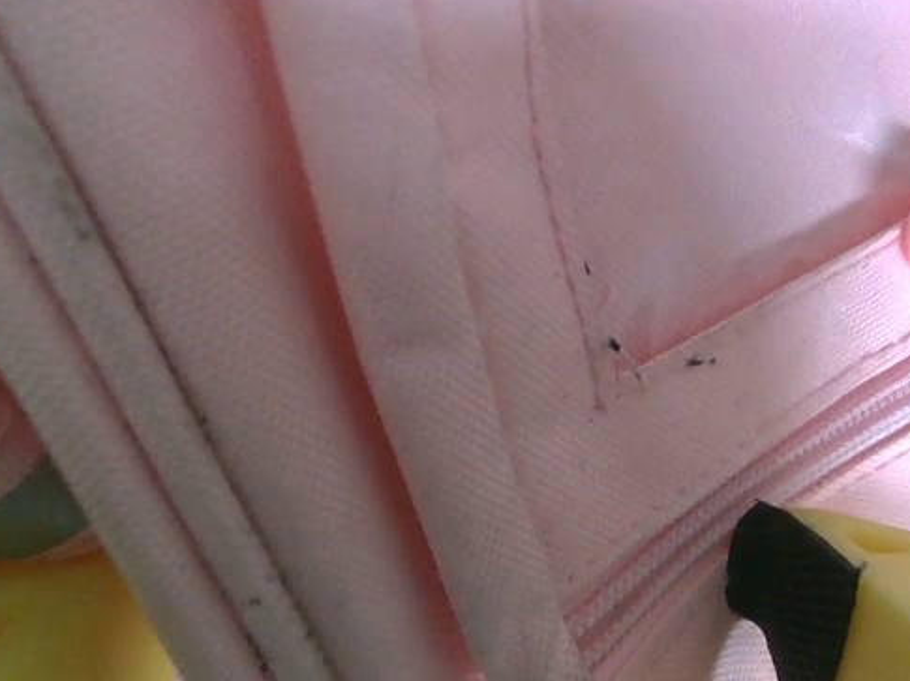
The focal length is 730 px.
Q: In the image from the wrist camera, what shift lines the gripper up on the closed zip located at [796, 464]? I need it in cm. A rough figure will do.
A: right by 5 cm; up by 0 cm
